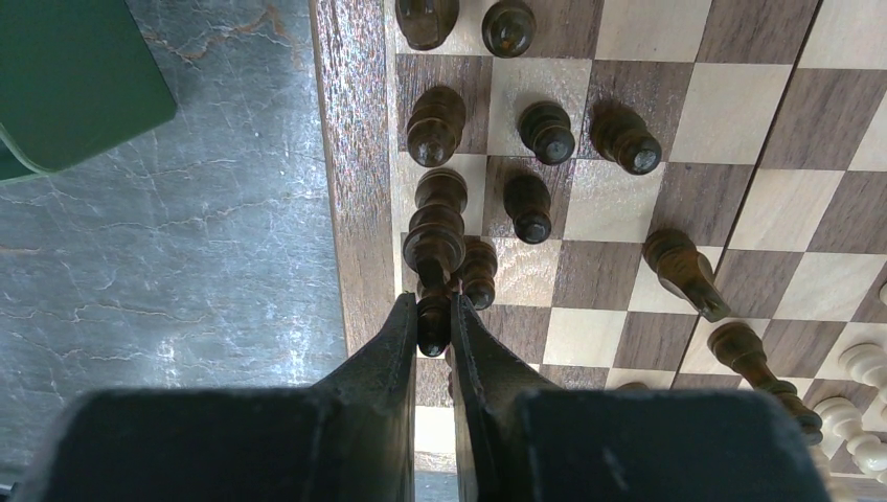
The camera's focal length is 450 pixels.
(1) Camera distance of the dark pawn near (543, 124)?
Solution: 12.8 centimeters
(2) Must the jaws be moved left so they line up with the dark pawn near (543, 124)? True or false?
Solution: false
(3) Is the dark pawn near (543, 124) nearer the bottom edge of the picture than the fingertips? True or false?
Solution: false
